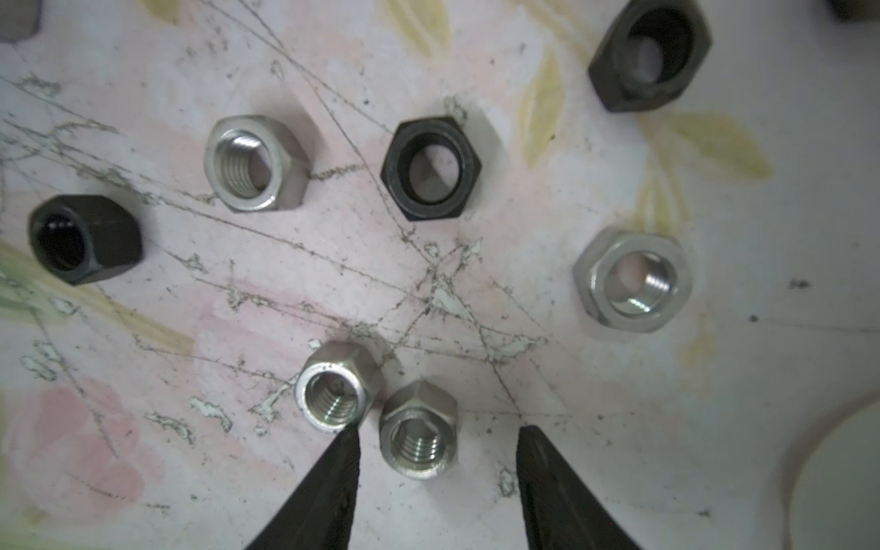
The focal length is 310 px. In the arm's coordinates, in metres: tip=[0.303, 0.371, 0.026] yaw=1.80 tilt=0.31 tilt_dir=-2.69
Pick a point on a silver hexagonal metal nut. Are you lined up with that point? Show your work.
Silver hexagonal metal nut: pixel (418, 431)
Where the gripper would land: (437, 446)
Offset right in the picture ≈ -0.006 m
Offset up in the picture ≈ 0.001 m
Picture right, in the arm's axes = (cos(yaw), sin(yaw)) = (cos(1.80), sin(1.80)) = (-0.227, 0.974)
Picture up, in the arm's axes = (-sin(yaw), cos(yaw)) = (-0.974, -0.227)
Move = offset right × picture right + offset up × picture up = -0.006 × (-0.227, 0.974) + 0.001 × (-0.974, -0.227) = (0.000, -0.006) m
Target = tip + move = (0.303, 0.371) + (0.000, -0.006) = (0.303, 0.365) m
Length of the move = √(0.000² + (-0.006)²) = 0.006 m
Lined up (within 0.02 m)? 0.006 < 0.02, so yes
